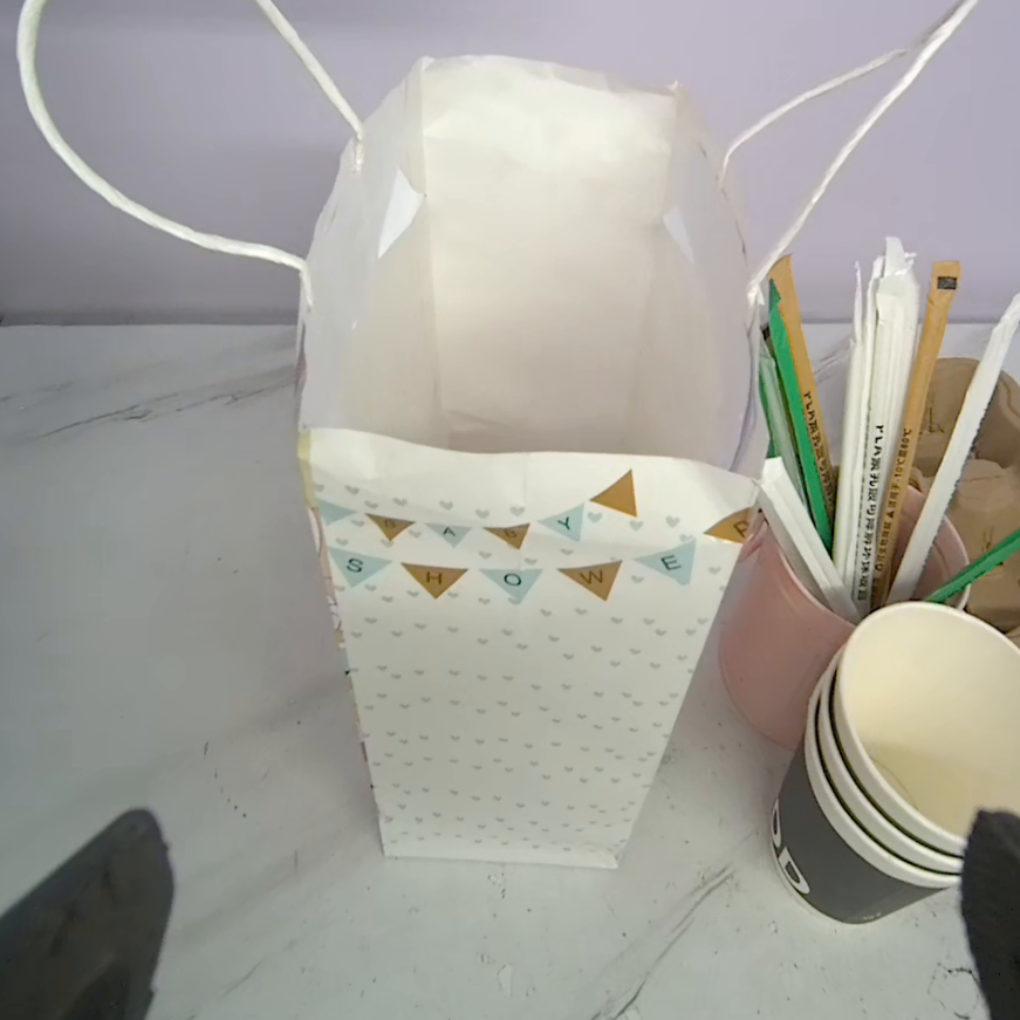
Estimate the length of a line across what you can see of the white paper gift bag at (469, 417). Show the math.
Real size ≈ 32.8 cm
Endpoints: (439, 856), (495, 57)
Size in the image = √((495 − 439)² + (856 − 57)²) = 801 px
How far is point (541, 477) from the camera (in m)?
0.19
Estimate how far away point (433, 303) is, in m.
0.41
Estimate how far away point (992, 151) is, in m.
0.62
